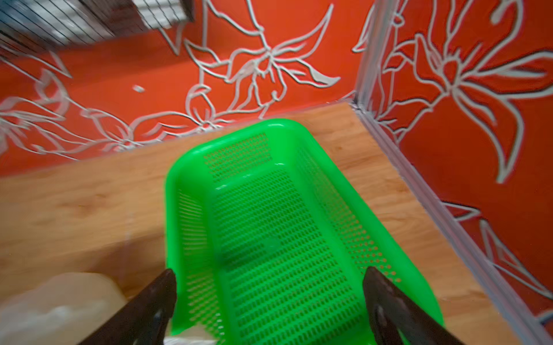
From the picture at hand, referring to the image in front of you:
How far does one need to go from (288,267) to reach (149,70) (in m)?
0.51

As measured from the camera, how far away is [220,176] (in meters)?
0.41

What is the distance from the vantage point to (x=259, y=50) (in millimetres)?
472

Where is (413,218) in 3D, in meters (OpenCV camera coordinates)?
(0.249, 0.081, 0.335)

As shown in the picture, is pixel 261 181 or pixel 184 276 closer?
pixel 184 276

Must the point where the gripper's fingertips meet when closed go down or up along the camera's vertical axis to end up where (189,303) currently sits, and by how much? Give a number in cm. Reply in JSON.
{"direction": "down", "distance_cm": 10.0}

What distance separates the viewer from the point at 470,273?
11.06 inches

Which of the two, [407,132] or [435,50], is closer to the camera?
[435,50]

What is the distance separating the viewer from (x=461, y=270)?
0.28 metres

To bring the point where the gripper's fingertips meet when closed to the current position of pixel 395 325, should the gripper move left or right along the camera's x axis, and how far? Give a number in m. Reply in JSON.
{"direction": "right", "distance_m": 0.049}

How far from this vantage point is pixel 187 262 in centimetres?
26.3

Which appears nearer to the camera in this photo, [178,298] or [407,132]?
[178,298]

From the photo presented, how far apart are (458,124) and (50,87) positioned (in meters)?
0.83

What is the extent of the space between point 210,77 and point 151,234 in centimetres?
36.6

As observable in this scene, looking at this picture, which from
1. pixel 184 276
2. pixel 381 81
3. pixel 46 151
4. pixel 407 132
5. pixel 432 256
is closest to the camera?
pixel 184 276

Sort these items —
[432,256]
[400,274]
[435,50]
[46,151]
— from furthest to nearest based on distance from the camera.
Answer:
[46,151], [435,50], [432,256], [400,274]

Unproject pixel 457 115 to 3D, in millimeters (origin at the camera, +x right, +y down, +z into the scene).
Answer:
(310, -81, 320)

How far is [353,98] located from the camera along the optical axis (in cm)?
59.4

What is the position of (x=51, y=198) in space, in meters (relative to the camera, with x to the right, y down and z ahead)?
(-0.530, 0.069, 0.467)

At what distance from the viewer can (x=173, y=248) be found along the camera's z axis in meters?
0.26

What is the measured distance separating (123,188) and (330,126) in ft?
1.73

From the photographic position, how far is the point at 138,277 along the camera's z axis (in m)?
0.33

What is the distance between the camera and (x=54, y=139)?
1.707ft

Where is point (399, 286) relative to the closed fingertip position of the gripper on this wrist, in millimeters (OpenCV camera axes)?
(144, 73, 121)

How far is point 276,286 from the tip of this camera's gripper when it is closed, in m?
0.23

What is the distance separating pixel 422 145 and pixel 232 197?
40.9 centimetres

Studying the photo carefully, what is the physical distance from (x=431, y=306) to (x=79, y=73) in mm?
717
